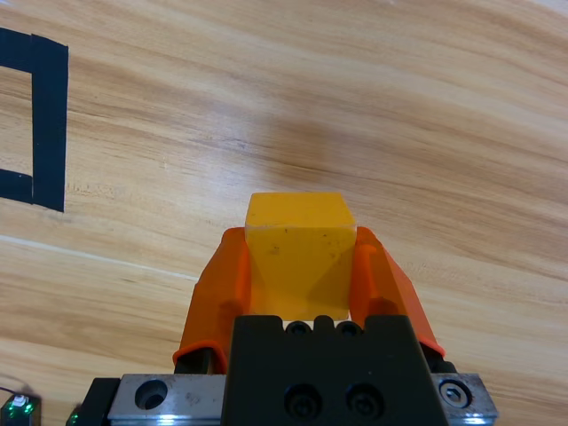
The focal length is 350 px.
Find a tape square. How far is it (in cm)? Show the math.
Location: (40, 124)
Opposite edges: (34, 35), (34, 203)
Span in the image = 203 - 35 = 168 px
Real span ~ 10.1 cm
Distance from the camera = focal length * real span / span in the image = 350 * 10.1 / 168 = 21.0 cm
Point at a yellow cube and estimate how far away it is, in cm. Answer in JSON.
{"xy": [299, 253], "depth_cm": 12.9}
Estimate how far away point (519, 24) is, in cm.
18.8
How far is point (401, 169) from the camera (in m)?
0.219
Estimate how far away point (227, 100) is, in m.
0.203
